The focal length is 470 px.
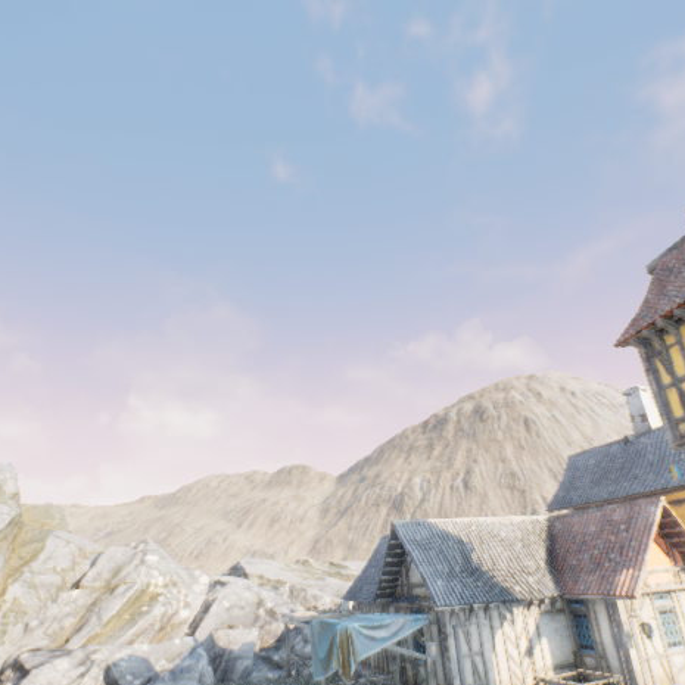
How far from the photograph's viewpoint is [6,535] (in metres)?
25.9

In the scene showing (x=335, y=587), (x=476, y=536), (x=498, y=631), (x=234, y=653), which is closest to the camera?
(x=498, y=631)

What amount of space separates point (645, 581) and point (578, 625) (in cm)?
283

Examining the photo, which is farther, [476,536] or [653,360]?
[476,536]

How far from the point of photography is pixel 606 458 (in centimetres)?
2350

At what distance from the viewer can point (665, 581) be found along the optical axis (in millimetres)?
15592

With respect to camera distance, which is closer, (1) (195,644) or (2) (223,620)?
(1) (195,644)

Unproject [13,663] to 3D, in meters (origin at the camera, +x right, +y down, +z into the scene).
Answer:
(-14.94, 14.68, 20.18)

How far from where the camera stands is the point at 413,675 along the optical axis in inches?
638

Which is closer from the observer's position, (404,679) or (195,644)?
(404,679)

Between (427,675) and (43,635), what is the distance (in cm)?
1918

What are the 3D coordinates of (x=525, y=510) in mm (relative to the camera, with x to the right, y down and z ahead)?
(28954, 26966, 71934)

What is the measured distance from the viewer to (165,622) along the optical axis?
2382 centimetres

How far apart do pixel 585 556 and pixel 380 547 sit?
422 inches

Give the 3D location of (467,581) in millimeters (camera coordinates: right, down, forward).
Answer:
(4442, 8532, 15862)

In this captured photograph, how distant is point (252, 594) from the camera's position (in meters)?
28.1

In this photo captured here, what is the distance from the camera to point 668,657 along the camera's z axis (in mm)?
14433

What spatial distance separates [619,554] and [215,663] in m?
20.0

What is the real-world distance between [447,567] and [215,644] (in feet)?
49.8

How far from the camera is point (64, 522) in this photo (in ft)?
108

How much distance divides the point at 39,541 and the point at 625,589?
99.2 feet

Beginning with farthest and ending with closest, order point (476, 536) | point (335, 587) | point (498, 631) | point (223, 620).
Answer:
1. point (335, 587)
2. point (223, 620)
3. point (476, 536)
4. point (498, 631)

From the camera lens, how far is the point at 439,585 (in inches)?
605
